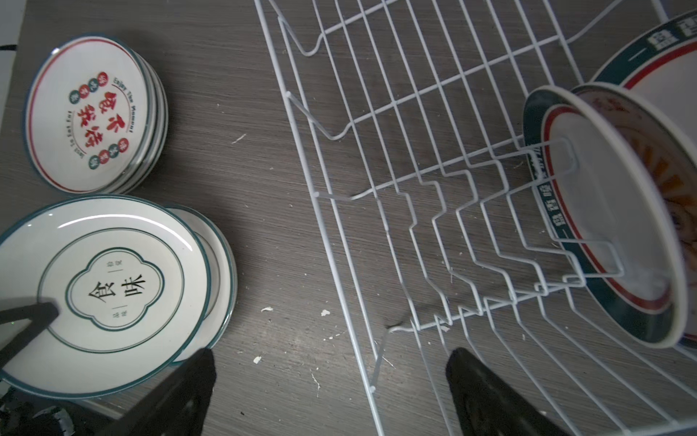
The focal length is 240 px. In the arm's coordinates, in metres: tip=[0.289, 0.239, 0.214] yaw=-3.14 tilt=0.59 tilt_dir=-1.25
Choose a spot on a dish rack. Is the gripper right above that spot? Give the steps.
Dish rack: at (451, 267)
Going straight down, the gripper lands at: (371, 281)
Offset right in the picture ~ 0.091 m
Offset up in the picture ~ 0.019 m
Picture right, in the arm's axes = (cos(yaw), sin(yaw)) = (cos(-3.14), sin(-3.14)) = (-1.000, -0.002)
Picture up, in the arm's axes = (-sin(yaw), cos(yaw)) = (0.002, -1.000)
Move = offset right * picture right + offset up * picture up = 0.091 * (-1.000, -0.002) + 0.019 * (0.002, -1.000) = (-0.091, -0.019) m
Goal = tip + move = (0.289, 0.239) + (-0.091, -0.019) = (0.198, 0.220) m
Length of the move = sqrt((-0.091)**2 + (-0.019)**2) = 0.093 m
Lined up (within 0.02 m)? 0.093 >= 0.02, so no
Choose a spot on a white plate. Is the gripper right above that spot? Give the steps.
White plate: at (81, 253)
Going straight down, the gripper lands at: (371, 281)
Offset right in the picture ~ -0.315 m
Offset up in the picture ~ 0.029 m
Picture right, in the arm's axes = (cos(yaw), sin(yaw)) = (cos(-3.14), sin(-3.14)) = (-1.000, -0.002)
Picture up, in the arm's axes = (-sin(yaw), cos(yaw)) = (0.002, -1.000)
Move = offset right * picture right + offset up * picture up = -0.315 * (-1.000, -0.002) + 0.029 * (0.002, -1.000) = (0.315, -0.028) m
Goal = tip + move = (0.289, 0.239) + (0.315, -0.028) = (0.604, 0.211) m
Length of the move = sqrt(0.315**2 + (-0.028)**2) = 0.316 m
Lined up (within 0.02 m)? 0.316 >= 0.02, so no
